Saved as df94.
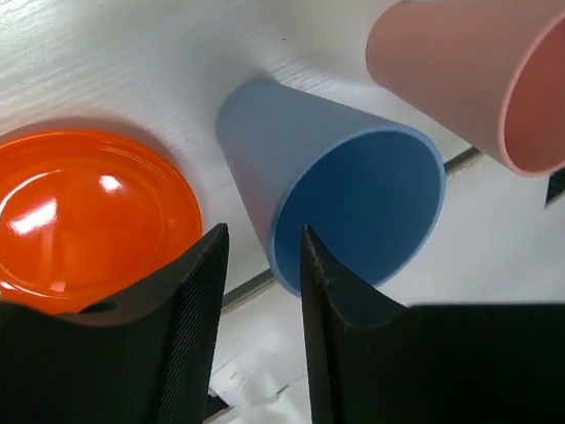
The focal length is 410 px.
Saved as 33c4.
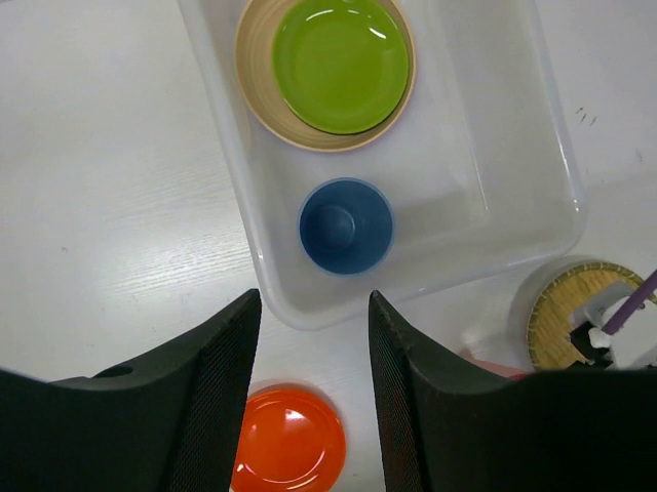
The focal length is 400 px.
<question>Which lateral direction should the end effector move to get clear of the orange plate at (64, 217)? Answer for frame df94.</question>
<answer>right</answer>
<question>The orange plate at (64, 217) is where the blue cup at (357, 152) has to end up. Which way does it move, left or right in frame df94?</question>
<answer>left</answer>
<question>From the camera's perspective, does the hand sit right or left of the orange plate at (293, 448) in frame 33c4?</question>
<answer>right</answer>
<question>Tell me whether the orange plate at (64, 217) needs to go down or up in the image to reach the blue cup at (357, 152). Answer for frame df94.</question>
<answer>up</answer>
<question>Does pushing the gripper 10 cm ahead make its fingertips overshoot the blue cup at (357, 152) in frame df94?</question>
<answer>yes</answer>
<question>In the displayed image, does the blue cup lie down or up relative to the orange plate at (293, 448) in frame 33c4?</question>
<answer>up</answer>
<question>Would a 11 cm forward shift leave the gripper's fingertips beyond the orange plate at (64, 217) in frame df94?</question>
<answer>yes</answer>
